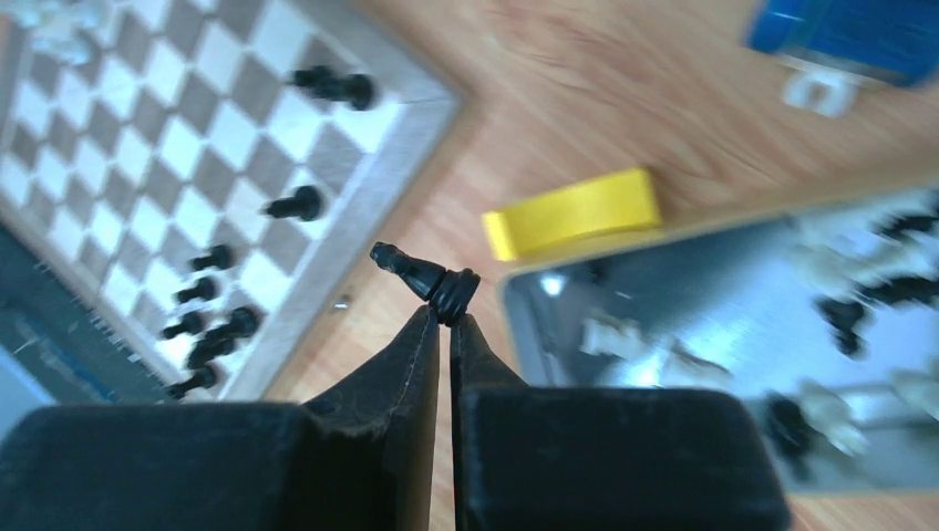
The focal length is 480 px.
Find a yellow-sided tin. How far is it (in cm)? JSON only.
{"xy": [571, 210], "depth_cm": 22.9}
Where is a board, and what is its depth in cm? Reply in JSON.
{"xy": [166, 133], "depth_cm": 28.5}
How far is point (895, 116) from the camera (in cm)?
18.7
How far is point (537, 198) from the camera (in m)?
0.233
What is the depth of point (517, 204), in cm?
24.8
